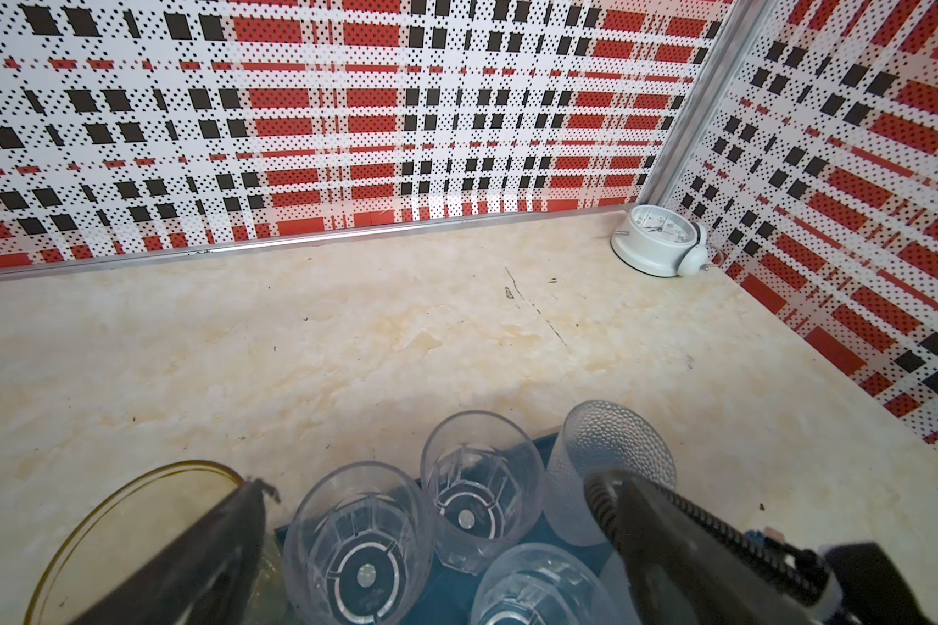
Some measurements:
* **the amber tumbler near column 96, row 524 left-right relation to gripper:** Left
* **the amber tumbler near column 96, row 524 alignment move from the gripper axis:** 150 mm to the left, then 70 mm down
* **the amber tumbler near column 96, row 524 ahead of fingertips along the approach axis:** 39 mm
